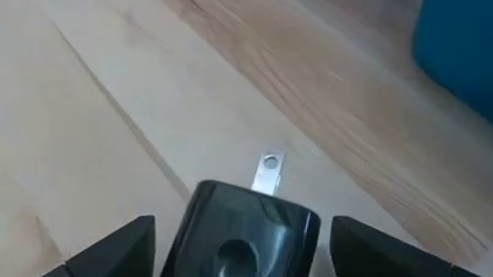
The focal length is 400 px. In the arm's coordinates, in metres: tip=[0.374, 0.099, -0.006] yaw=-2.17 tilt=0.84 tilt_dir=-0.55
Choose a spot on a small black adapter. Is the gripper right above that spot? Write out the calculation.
Small black adapter: pixel (234, 272)
Spot straight below the gripper: (245, 230)
Offset right in the image ≈ -0.004 m
Offset up in the image ≈ -0.016 m
Image right, in the arm's axes = (cos(yaw), sin(yaw)) = (cos(-2.17), sin(-2.17)) = (-0.564, -0.826)
Image up, in the arm's axes = (-sin(yaw), cos(yaw)) = (0.826, -0.564)
Move = offset right × image right + offset up × image up = -0.004 × (-0.564, -0.826) + (-0.016) × (0.826, -0.564) = (-0.011, 0.012) m
Goal = tip + move = (0.374, 0.099) + (-0.011, 0.012) = (0.363, 0.111) m
Distance to move = √((-0.011)² + 0.012²) = 0.016 m
Lined up (within 0.02 m)? 0.016 < 0.02, so yes
